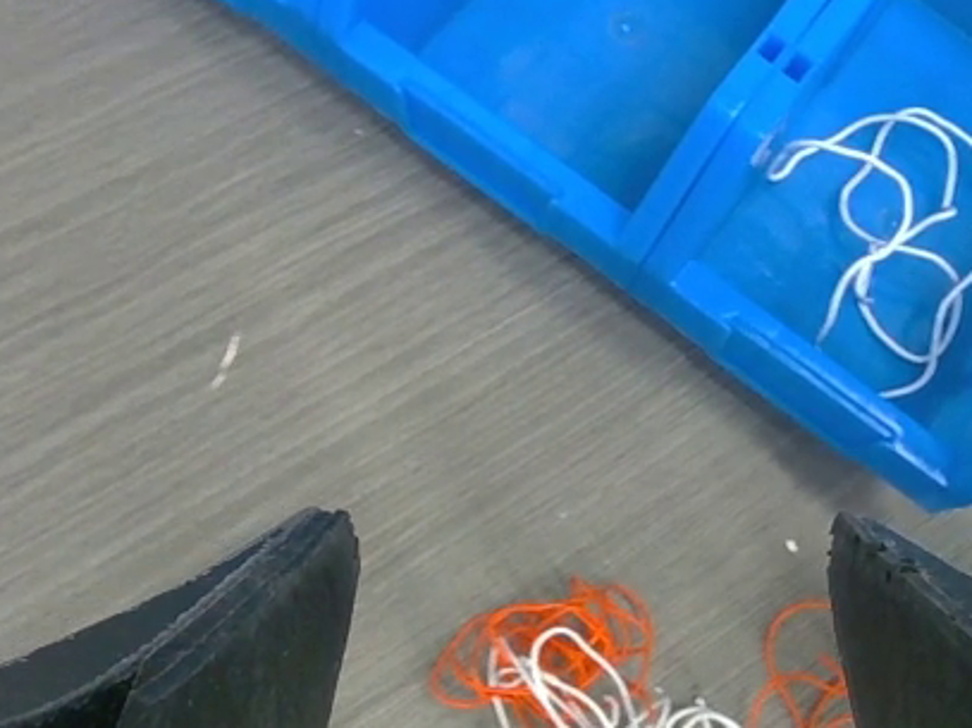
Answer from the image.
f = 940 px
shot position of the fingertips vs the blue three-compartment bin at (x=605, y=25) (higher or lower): lower
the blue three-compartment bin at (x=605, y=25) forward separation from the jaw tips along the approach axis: 32.6 cm
